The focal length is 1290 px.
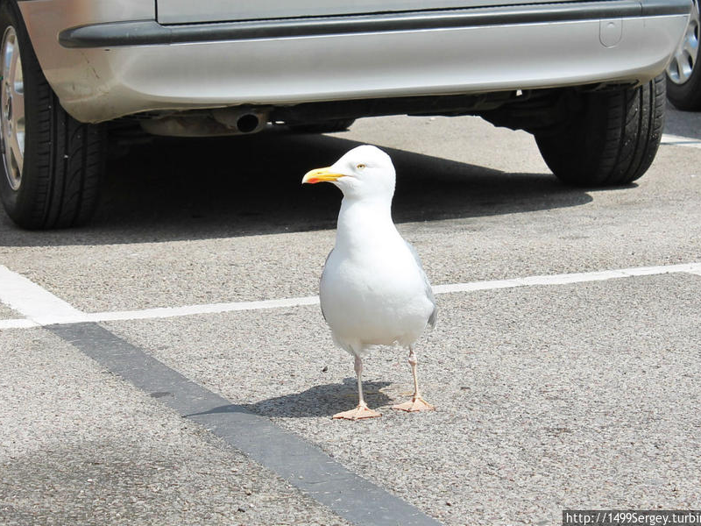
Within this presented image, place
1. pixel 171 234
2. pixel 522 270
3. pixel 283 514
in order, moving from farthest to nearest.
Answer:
pixel 171 234 > pixel 522 270 > pixel 283 514

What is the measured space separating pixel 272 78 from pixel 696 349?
2.09 m

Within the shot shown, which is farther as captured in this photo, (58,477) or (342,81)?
(342,81)

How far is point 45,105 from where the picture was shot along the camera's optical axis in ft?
17.2

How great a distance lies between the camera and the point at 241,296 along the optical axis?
432 centimetres

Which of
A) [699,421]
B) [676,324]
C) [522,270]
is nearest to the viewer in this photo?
[699,421]

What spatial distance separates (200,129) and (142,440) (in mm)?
2549

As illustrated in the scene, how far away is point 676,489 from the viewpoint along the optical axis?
8.47 ft

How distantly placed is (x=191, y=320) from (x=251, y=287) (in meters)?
0.43

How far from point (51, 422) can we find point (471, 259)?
2.05m

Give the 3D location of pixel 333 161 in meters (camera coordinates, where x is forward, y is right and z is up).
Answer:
(7.35, -0.10, 0.58)

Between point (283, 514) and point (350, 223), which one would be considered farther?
point (350, 223)

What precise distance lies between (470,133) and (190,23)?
399cm

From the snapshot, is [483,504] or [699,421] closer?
[483,504]

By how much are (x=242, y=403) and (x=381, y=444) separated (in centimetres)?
47

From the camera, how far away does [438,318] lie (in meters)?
3.98

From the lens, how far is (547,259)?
4.72 meters

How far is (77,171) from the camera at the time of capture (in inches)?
209

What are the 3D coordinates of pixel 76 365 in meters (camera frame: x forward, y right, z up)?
(3.56, -0.76, -0.28)

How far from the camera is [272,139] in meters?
8.48

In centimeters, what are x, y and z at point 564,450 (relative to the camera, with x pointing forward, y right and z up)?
(283, 47, -41)

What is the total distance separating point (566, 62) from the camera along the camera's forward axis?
5272 mm

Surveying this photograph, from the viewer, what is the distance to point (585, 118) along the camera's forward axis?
607cm
